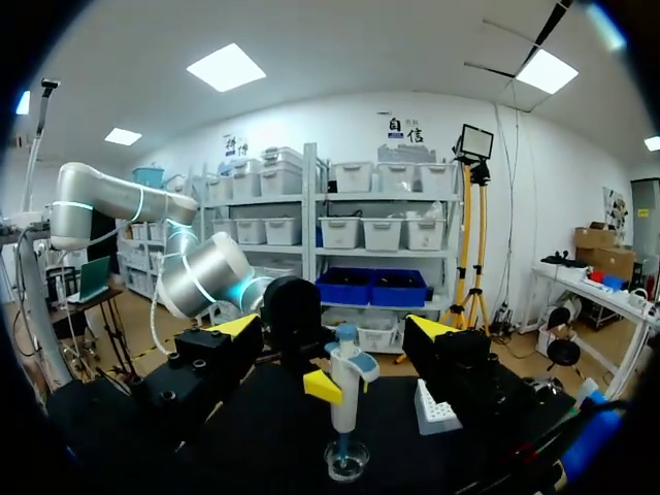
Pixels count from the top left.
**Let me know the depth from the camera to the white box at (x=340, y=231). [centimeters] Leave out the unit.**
157.8

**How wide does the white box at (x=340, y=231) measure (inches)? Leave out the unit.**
10.4

